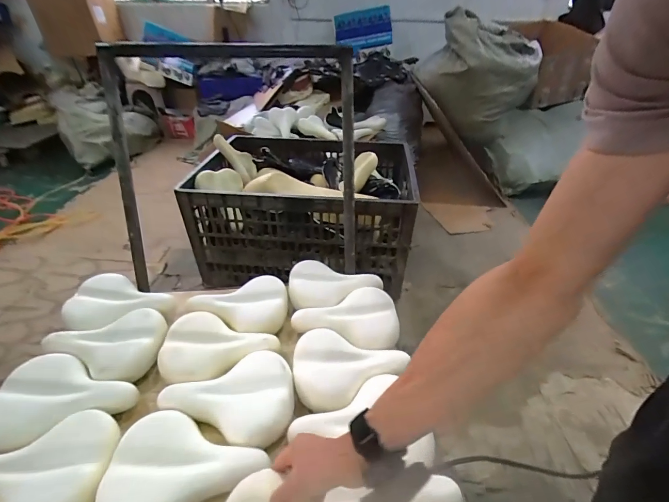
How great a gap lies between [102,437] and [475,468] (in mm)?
842

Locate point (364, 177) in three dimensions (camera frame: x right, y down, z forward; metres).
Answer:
(0.138, -0.337, 1.571)

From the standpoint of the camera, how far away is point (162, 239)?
6.598ft

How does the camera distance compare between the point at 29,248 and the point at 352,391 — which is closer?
the point at 352,391

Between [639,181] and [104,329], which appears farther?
[104,329]

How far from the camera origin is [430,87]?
201.0 cm

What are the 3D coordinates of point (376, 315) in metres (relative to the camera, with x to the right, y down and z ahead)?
(0.104, 0.159, 0.848)

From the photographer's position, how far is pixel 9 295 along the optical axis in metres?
1.447

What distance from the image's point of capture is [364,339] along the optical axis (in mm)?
798

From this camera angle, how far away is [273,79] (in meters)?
2.592

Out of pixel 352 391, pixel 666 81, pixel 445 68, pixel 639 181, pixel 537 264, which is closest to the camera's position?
pixel 666 81

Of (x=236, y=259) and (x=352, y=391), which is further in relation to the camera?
(x=236, y=259)

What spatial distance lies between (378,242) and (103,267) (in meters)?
1.290

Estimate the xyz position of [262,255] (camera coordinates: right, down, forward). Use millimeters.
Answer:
(-278, 17, 1326)

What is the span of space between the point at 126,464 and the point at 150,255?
165.3 centimetres

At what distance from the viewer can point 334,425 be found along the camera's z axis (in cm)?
62.3

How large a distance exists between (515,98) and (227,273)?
6.612 ft

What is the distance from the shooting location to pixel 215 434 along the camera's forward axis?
67.6 cm

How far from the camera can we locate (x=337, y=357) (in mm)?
749

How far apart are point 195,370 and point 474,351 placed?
0.600m

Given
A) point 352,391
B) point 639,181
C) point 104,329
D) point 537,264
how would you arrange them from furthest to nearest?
1. point 104,329
2. point 352,391
3. point 537,264
4. point 639,181

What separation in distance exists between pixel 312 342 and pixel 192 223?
2.584 ft

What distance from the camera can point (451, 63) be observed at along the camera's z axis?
2.132m
